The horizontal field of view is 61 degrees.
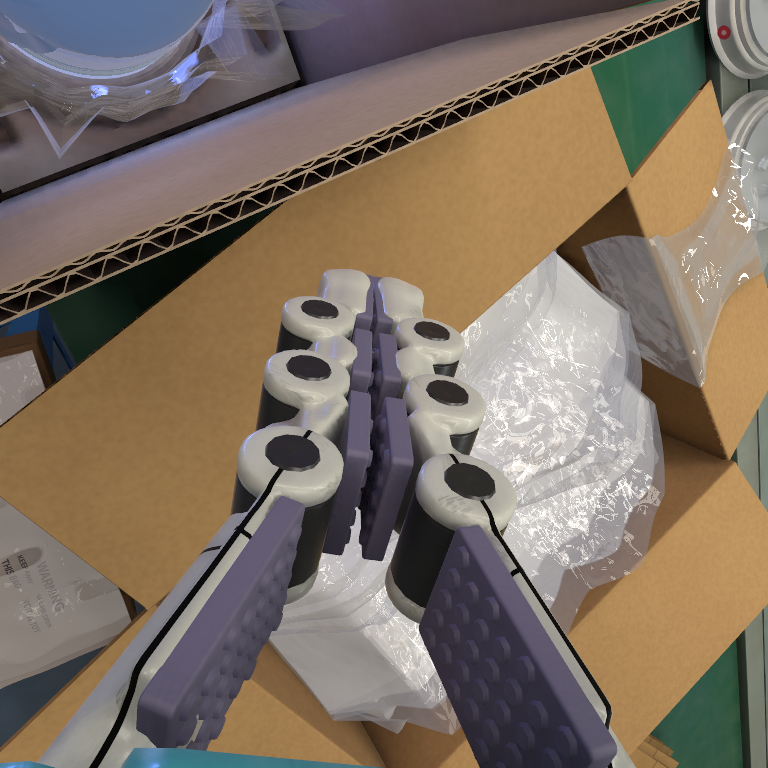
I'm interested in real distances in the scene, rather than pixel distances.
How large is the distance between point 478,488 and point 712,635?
56.0cm

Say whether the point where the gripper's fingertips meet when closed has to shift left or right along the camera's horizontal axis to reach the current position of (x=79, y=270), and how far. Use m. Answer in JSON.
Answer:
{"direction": "left", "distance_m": 0.068}

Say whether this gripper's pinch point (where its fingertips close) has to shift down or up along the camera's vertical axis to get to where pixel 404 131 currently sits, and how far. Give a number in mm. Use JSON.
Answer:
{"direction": "up", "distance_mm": 63}

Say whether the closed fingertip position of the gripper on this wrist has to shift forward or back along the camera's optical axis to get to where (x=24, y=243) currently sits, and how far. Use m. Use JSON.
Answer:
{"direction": "forward", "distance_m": 0.040}

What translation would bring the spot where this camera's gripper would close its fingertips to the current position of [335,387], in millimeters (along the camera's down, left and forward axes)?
(9, 4, -40)

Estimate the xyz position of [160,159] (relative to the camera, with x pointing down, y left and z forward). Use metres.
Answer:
(-0.092, 0.092, 0.268)

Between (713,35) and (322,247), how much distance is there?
0.619 m

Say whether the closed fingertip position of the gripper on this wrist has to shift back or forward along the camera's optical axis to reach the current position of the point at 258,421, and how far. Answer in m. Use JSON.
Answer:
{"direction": "back", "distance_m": 0.034}

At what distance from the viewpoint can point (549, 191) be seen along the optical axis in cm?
37.5

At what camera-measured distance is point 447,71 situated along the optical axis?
23.1 centimetres

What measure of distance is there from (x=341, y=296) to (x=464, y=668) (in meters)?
0.083

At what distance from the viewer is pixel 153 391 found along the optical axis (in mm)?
308

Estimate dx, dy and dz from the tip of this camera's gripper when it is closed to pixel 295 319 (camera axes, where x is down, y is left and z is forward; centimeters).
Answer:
(-0.4, 1.3, -2.2)

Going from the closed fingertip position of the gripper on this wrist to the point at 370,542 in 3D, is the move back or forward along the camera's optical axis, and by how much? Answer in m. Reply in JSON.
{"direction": "back", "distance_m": 0.043}

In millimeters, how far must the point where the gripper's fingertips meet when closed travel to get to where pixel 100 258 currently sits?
65

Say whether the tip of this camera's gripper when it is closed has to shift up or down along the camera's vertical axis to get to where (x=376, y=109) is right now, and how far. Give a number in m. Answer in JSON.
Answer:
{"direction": "up", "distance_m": 0.078}

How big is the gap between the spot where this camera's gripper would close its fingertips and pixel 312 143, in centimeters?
7.3

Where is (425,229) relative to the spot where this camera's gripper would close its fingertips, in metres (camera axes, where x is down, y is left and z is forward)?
(-0.074, -0.027, 0.197)

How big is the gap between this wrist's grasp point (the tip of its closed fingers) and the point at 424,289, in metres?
0.214

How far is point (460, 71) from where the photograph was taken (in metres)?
0.221
